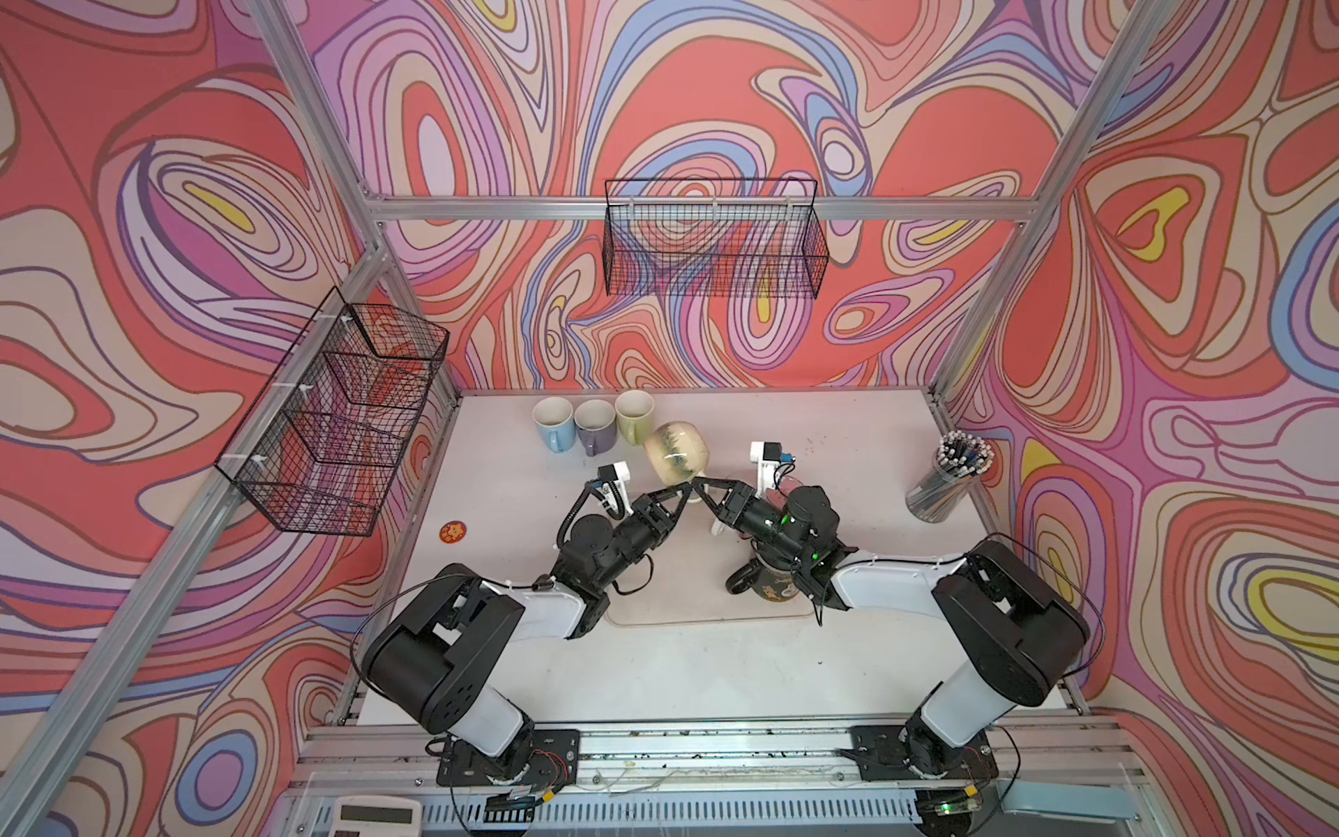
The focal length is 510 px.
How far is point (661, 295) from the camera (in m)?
1.08
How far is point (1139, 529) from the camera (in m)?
0.73
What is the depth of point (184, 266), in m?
0.58
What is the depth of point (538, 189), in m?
0.91
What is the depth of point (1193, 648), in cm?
65.9
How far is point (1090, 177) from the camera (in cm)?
82.4
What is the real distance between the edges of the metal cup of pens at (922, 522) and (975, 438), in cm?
19.3
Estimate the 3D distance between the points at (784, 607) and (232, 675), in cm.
79.0
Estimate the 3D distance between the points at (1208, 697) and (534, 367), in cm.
125.5
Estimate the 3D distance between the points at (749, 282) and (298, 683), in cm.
103.2
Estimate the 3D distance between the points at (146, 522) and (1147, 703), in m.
1.28
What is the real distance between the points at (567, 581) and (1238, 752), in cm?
84.7
